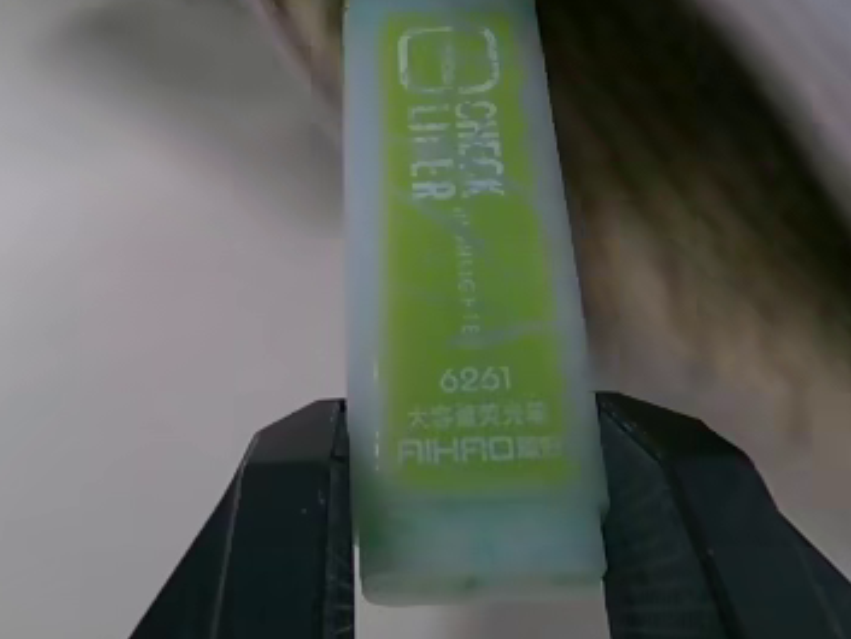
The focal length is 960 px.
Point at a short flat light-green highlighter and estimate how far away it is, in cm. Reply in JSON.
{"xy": [454, 259], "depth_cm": 9.2}
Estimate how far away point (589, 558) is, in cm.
8.3
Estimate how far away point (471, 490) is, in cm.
8.4
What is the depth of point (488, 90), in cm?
10.0
